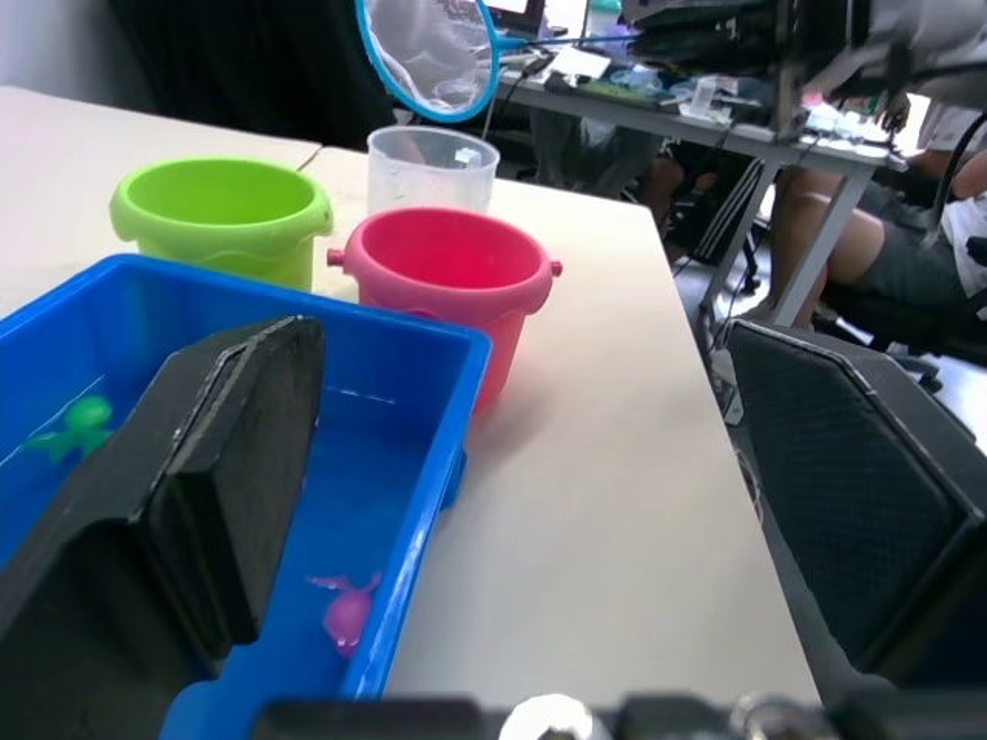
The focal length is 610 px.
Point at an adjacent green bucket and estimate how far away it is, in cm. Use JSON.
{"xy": [227, 232], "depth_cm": 30.1}
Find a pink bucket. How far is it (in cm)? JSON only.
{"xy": [468, 269], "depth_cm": 36.9}
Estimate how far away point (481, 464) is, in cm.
31.4
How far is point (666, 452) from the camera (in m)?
0.347
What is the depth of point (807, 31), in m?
0.278
